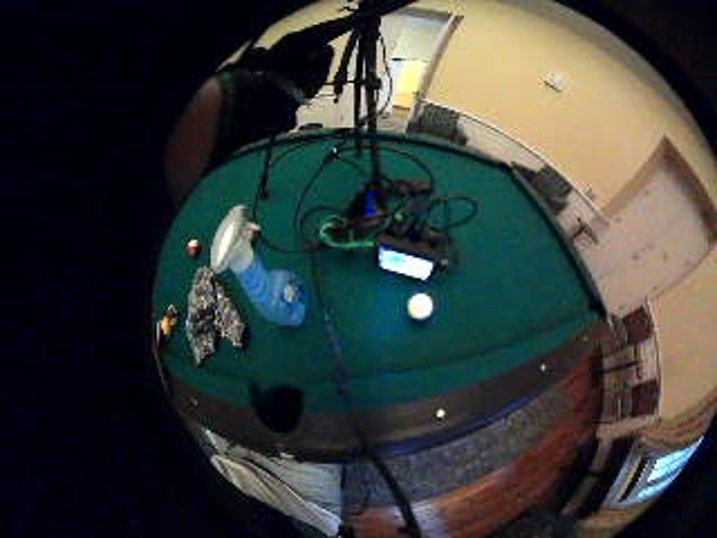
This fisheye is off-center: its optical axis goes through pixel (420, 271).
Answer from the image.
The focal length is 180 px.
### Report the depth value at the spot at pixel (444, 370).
0.270 metres

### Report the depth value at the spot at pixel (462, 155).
0.716 metres

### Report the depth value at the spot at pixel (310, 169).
0.492 metres

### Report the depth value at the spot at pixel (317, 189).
0.452 metres

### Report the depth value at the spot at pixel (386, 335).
0.322 metres

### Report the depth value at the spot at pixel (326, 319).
0.309 metres

